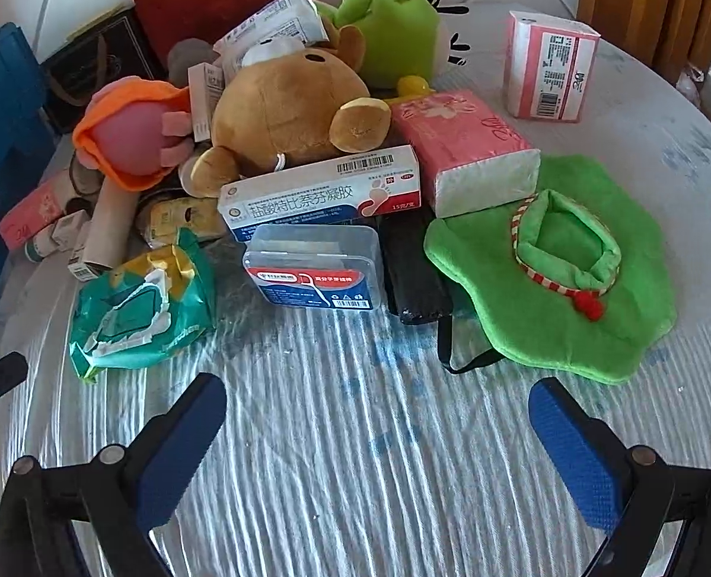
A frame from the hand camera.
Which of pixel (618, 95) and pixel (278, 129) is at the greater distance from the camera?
pixel (618, 95)
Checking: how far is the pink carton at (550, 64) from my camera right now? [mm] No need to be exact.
270 mm
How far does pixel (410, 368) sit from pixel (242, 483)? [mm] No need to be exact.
135 mm
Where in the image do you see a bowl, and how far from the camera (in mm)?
not in this picture
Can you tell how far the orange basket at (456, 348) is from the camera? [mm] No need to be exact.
not found
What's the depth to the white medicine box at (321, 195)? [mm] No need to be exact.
227 mm
